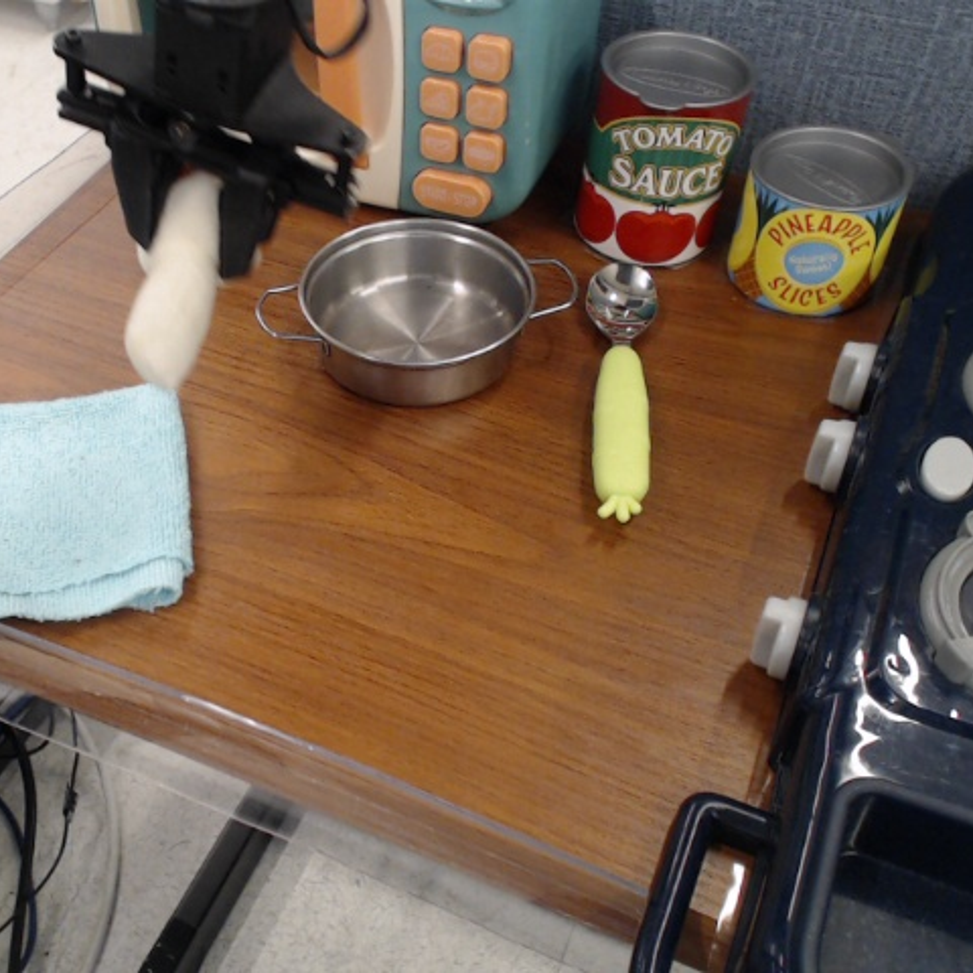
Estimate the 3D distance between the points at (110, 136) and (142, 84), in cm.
2.2
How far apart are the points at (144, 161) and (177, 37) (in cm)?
4.8
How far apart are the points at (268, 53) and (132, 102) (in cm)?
4.7
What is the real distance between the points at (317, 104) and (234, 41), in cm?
4.2
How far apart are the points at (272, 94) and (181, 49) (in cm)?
3.6
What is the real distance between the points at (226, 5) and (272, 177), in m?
0.062
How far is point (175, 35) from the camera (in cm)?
35.3
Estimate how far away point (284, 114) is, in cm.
37.8
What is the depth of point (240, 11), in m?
0.334
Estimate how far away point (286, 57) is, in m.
0.393
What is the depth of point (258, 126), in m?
0.373
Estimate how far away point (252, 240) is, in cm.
40.3
